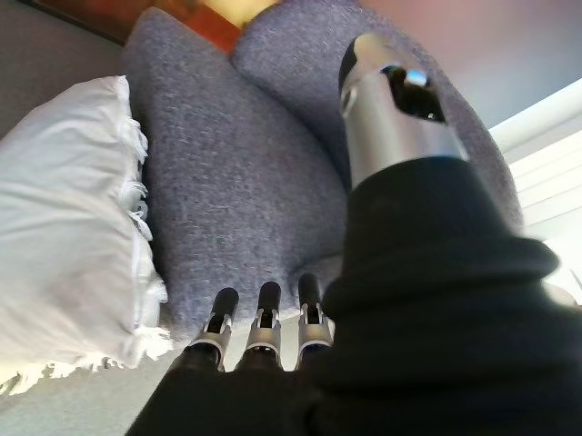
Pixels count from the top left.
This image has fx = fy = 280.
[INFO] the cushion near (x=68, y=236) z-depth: 296 mm
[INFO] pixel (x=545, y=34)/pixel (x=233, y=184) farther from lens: pixel (x=545, y=34)
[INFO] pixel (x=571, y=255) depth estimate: 1470 mm
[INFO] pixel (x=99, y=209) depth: 315 mm
